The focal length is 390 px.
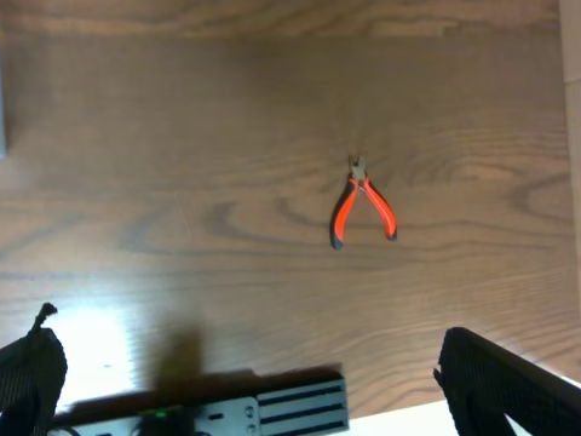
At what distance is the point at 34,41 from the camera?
36.4 centimetres

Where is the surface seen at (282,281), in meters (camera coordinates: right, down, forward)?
(-0.010, 0.071, 0.443)

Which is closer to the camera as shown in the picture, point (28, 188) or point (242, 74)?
point (28, 188)

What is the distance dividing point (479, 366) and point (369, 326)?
406 millimetres

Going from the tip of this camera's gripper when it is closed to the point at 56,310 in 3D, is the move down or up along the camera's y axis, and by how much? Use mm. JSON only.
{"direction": "down", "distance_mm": 60}

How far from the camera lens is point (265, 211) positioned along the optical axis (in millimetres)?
436

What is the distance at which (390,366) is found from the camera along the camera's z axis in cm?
48.4

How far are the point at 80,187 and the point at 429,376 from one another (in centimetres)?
45.9

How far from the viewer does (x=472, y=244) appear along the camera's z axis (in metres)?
0.515

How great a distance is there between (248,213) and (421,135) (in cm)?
23.3

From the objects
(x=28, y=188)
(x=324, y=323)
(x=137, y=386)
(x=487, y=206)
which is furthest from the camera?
(x=487, y=206)

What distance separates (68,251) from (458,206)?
45.2cm

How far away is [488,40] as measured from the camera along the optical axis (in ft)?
1.697

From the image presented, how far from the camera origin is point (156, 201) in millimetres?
402

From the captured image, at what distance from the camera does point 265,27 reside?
0.433 metres

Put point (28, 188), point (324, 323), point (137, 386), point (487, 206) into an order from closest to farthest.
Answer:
point (28, 188) < point (137, 386) < point (324, 323) < point (487, 206)

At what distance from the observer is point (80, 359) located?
0.382 metres

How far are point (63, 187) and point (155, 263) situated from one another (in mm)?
121

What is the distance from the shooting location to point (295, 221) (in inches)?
17.58

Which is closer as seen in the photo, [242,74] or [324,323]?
[242,74]

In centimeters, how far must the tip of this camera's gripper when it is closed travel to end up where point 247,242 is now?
33.9

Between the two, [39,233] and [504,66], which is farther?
[504,66]

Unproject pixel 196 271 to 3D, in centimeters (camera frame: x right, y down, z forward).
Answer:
(-10.1, 5.8, 41.5)

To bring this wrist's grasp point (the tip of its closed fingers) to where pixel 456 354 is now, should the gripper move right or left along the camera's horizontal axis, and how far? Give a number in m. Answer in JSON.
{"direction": "right", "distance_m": 0.048}

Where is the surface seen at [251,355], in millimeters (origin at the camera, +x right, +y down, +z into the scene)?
(-45, 153, 434)

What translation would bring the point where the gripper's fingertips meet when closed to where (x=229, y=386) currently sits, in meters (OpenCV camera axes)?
(-0.057, 0.152, 0.333)

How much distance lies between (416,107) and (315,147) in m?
0.139
